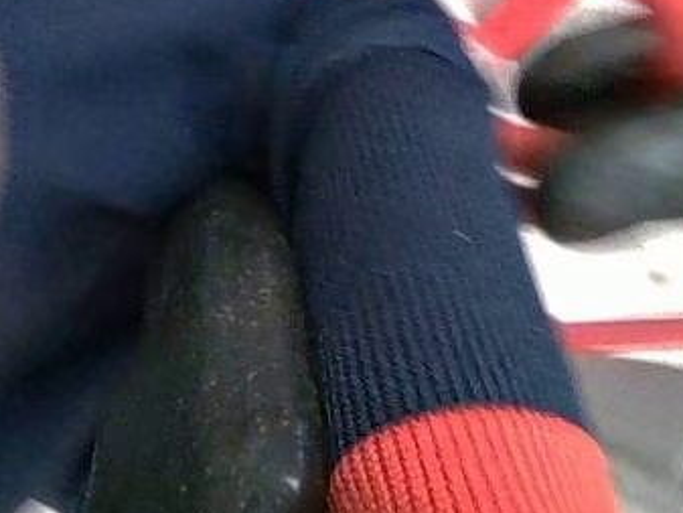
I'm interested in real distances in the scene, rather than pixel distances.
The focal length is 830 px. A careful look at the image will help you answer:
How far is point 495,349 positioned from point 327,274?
13 millimetres

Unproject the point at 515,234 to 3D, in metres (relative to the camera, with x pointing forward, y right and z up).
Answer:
(0.070, 0.014, 0.002)

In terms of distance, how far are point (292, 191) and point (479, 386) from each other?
2.5 centimetres

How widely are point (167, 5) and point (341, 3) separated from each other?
17 millimetres

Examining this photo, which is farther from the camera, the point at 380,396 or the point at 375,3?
the point at 375,3

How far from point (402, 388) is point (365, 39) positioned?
0.035 meters

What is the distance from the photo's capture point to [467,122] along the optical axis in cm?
7.4

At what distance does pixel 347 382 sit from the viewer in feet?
0.198

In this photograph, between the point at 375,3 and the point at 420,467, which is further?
the point at 375,3

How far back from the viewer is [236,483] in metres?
0.056

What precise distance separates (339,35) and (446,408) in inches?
1.48

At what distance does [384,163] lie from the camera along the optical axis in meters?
0.068

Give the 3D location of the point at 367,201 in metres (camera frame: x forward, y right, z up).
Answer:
(0.066, 0.002, 0.004)

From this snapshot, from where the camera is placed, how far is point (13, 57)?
7.2cm

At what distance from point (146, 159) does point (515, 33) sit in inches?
39.16

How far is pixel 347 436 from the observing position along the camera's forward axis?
0.059 metres

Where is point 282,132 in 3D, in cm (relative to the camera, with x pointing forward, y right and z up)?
(7.8, -0.6, 1.2)

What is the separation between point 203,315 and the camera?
65 millimetres

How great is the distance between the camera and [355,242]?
0.212 ft

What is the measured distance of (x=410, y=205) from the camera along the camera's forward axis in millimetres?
65

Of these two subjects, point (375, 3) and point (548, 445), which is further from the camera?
point (375, 3)
